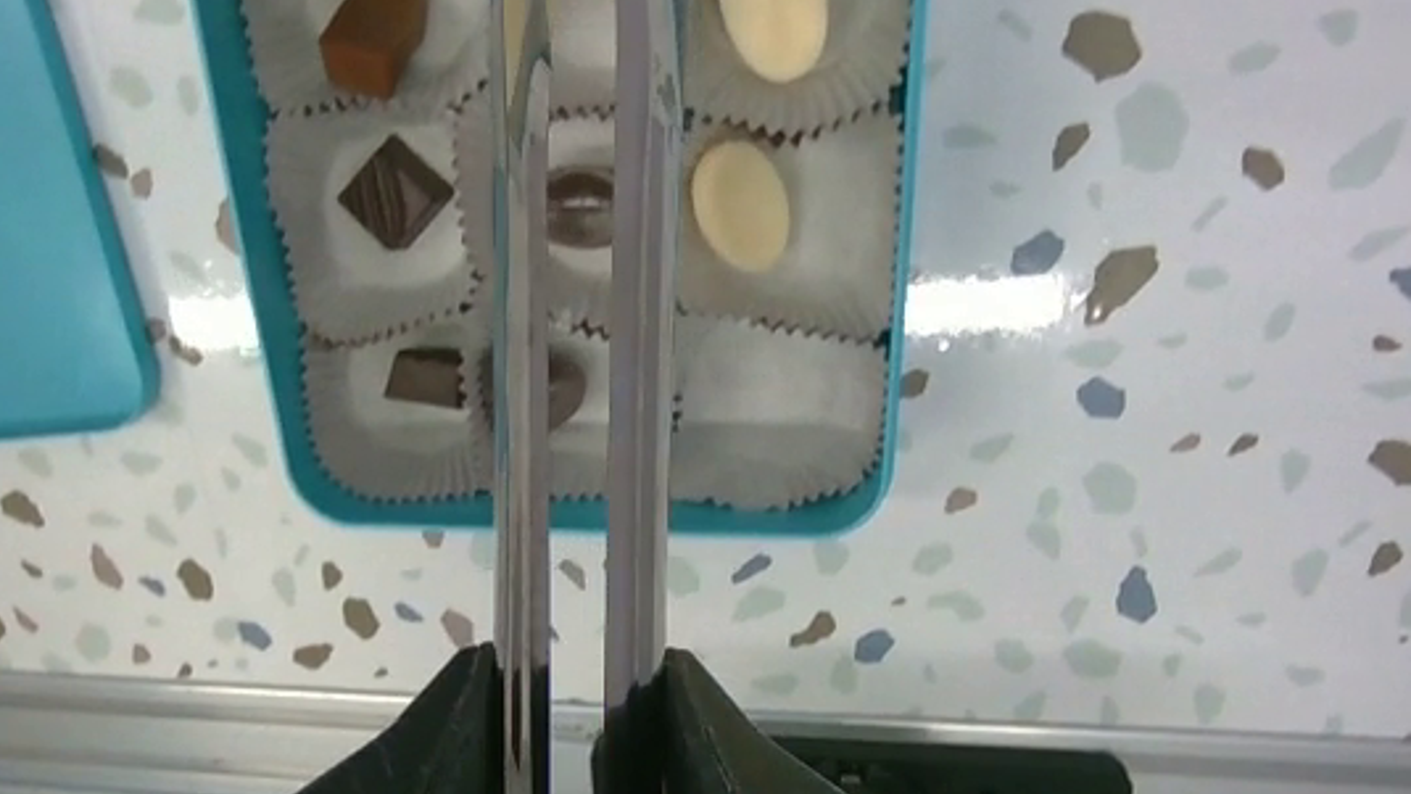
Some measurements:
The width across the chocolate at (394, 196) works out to 0.026 metres.
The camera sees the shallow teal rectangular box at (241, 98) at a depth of 0.292 metres.
